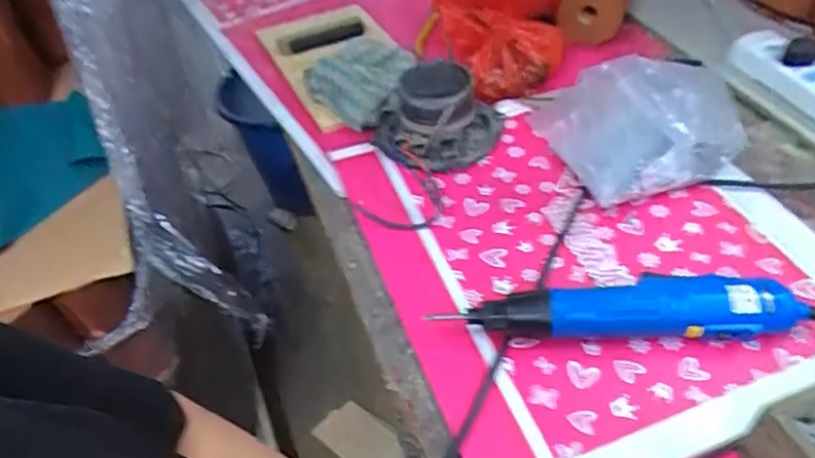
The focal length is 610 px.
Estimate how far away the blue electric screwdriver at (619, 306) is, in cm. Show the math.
Edge pixels: (427, 316), (809, 316)
Actual size across the line of sight ≈ 29.1 cm
Size in the image = 809 − 427 = 382 px
Distance from the camera = focal length × actual size / size in the image = 610 × 29.1 / 382 = 46.5 cm
